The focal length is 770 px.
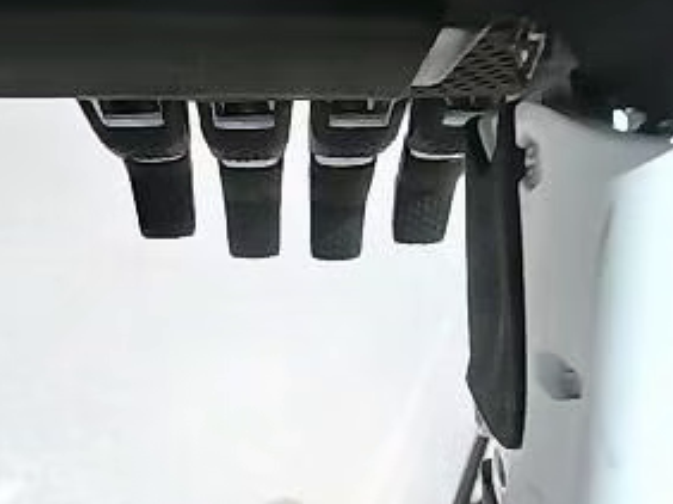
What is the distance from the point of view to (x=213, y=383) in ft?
2.687

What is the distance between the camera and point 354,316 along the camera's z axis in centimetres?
104.9

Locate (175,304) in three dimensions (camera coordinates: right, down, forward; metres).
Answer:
(-0.174, 0.057, 0.823)

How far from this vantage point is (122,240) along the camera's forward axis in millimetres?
809

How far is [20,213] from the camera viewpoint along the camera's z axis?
73.1cm

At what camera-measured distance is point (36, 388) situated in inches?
26.36

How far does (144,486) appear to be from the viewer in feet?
2.326

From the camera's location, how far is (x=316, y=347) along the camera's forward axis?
3.159ft

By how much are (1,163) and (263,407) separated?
374mm

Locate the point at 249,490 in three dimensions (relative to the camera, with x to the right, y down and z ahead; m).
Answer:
(-0.092, 0.253, 0.797)

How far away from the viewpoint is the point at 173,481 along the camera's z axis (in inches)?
28.96

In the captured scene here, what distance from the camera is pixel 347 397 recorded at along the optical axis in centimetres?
96.8

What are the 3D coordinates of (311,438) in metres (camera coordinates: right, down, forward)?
(-0.030, 0.220, 0.895)
